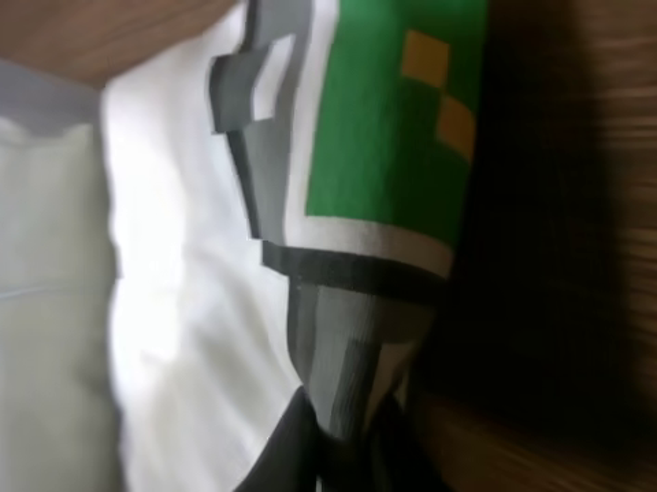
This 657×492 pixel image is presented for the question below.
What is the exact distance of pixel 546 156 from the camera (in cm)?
9.3

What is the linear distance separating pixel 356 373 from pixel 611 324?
5.4 cm

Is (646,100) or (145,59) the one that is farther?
(145,59)

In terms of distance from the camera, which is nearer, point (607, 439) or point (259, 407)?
point (607, 439)

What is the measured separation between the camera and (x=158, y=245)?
6.41 inches

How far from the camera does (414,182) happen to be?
0.223ft

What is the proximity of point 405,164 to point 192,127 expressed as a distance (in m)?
0.104

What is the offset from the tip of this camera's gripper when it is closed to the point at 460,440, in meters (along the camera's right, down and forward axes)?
(0.028, 0.014, 0.015)

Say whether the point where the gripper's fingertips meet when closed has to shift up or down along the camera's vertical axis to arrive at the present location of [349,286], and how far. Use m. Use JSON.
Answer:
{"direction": "up", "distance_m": 0.028}

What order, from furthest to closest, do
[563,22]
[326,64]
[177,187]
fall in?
[177,187], [563,22], [326,64]

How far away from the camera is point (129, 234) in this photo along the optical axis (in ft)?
0.570

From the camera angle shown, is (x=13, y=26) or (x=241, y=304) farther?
(x=13, y=26)

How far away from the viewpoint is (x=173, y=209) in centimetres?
15.7

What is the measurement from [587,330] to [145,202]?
14.7 centimetres

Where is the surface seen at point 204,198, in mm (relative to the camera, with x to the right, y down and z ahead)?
(-40, -15, 146)

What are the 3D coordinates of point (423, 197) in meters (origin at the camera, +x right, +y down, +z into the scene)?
(0.015, -0.008, 0.069)

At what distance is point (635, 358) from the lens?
0.083 m

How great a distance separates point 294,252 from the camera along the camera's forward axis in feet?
0.239

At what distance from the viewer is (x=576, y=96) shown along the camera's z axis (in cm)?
8.8

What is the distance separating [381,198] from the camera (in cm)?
6.7

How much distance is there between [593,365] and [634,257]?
23 mm

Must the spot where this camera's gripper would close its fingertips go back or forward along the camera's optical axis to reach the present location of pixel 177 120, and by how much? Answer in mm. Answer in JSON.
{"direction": "forward", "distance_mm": 60}

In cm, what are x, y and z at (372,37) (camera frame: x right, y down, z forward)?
(0.7, -3.1, 6.6)

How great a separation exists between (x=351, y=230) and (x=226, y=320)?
83 mm

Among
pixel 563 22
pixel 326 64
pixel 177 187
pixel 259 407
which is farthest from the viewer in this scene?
pixel 177 187

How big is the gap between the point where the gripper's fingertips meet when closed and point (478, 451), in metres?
0.037
